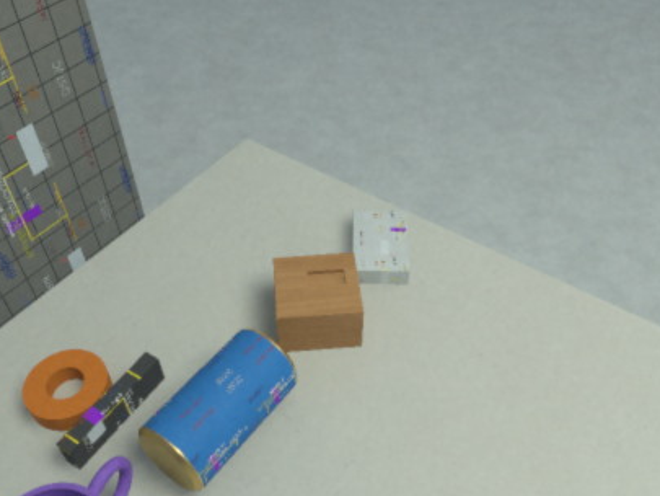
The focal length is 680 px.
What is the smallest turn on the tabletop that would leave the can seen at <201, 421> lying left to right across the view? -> around 54°
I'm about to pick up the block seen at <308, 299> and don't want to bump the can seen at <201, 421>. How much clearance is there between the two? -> around 2.5 centimeters
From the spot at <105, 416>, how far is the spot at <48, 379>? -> around 7.4 centimeters
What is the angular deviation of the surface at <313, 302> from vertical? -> around 90°
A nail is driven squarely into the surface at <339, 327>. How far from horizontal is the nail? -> around 0°
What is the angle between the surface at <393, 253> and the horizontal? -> around 0°
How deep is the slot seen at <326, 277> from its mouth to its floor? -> around 0.4 centimeters
